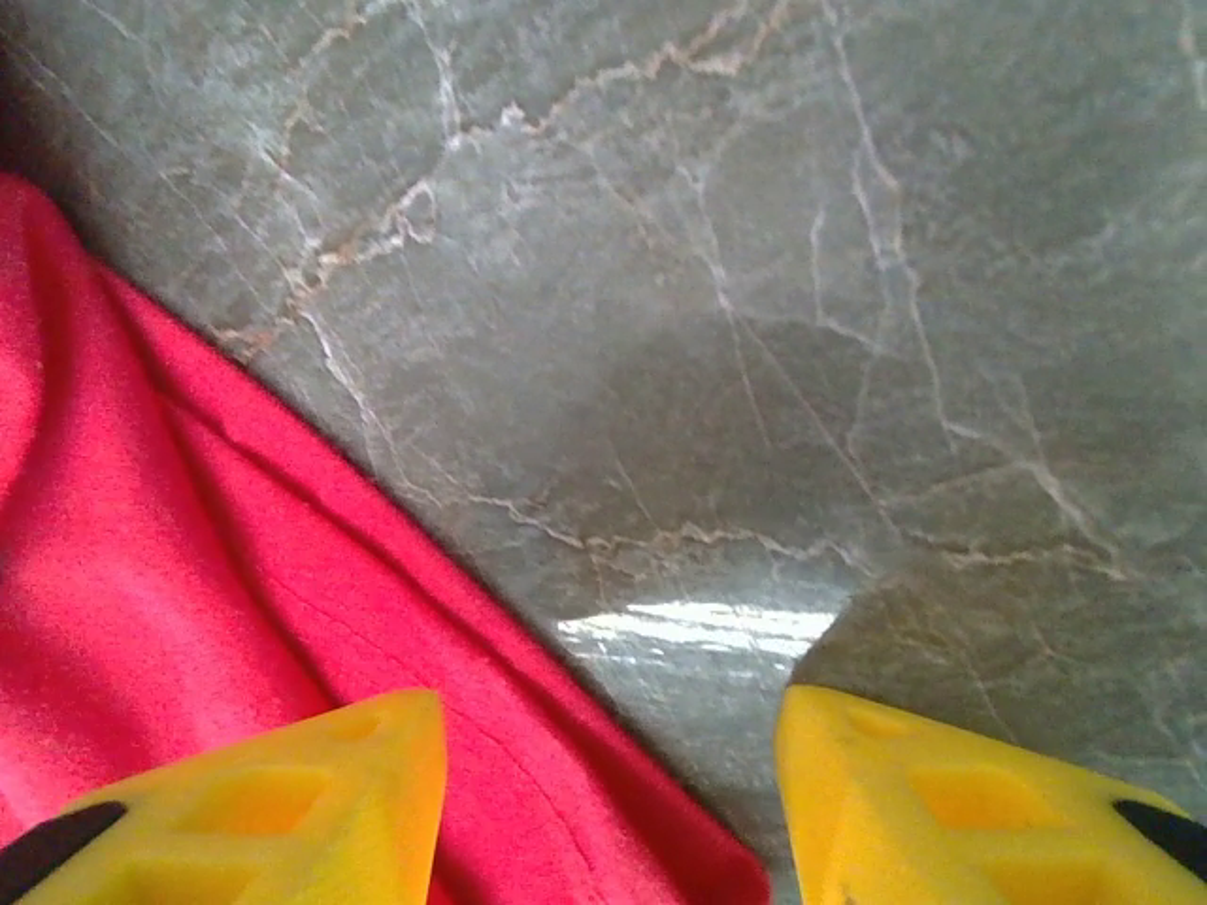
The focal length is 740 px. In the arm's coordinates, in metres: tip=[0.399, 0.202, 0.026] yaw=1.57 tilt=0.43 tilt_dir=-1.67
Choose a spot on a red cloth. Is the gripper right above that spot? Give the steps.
Red cloth: pixel (212, 585)
Spot straight below the gripper: (636, 687)
Error right in the picture: about -0.064 m
Error up in the picture: about 0.006 m
Picture right, in the arm's axes = (cos(yaw), sin(yaw)) = (cos(1.57), sin(1.57)) = (0.001, 1.000)
Picture up, in the arm's axes = (-sin(yaw), cos(yaw)) = (-1.000, 0.001)
Move = error right * picture right + error up * picture up = -0.064 * (0.001, 1.000) + 0.006 * (-1.000, 0.001) = (-0.006, -0.064) m
Goal = tip + move = (0.399, 0.202) + (-0.006, -0.064) = (0.393, 0.138) m
Distance to move = sqrt((-0.006)^2 + (-0.064)^2) = 0.064 m
Lined up (within 0.02 m)? 0.064 >= 0.02, so no
